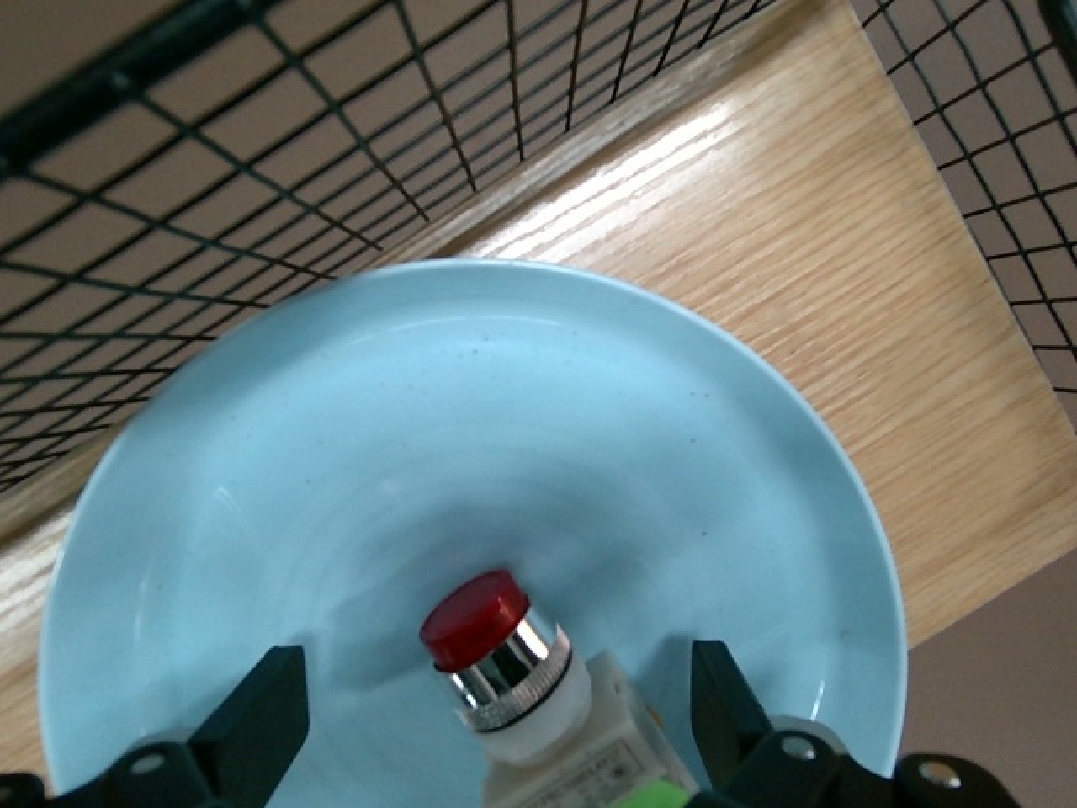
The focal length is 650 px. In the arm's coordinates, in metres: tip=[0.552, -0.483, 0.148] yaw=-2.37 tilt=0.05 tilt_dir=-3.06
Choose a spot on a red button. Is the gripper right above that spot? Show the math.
Red button: pixel (505, 665)
Going straight down, the gripper lands at: (502, 657)
Gap right in the image ≈ 0.001 m
Gap up in the image ≈ 0.014 m
Image right, in the arm's axes = (cos(yaw), sin(yaw)) = (cos(-2.37), sin(-2.37)) = (-0.717, -0.697)
Image up, in the arm's axes = (-sin(yaw), cos(yaw)) = (0.697, -0.717)
Move = gap right × image right + gap up × image up = 0.001 × (-0.717, -0.697) + 0.014 × (0.697, -0.717) = (0.009, -0.011) m
Goal = tip + move = (0.552, -0.483) + (0.009, -0.011) = (0.561, -0.494) m
Distance to move = √(0.009² + (-0.011)²) = 0.014 m
Lined up (within 0.02 m)? 0.014 < 0.02, so yes
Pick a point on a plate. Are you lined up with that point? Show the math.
Plate: pixel (337, 438)
Going straight down, the gripper lands at: (502, 657)
Gap right in the image ≈ -0.036 m
Gap up in the image ≈ 0.057 m
Image right, in the arm's axes = (cos(yaw), sin(yaw)) = (cos(-2.37), sin(-2.37)) = (-0.717, -0.697)
Image up, in the arm's axes = (-sin(yaw), cos(yaw)) = (0.697, -0.717)
Move = gap right × image right + gap up × image up = -0.036 × (-0.717, -0.697) + 0.057 × (0.697, -0.717) = (0.066, -0.016) m
Goal = tip + move = (0.552, -0.483) + (0.066, -0.016) = (0.618, -0.499) m
Distance to move = √(0.066² + (-0.016)²) = 0.068 m
Lined up (within 0.02 m)? 0.068 ≥ 0.02, so no
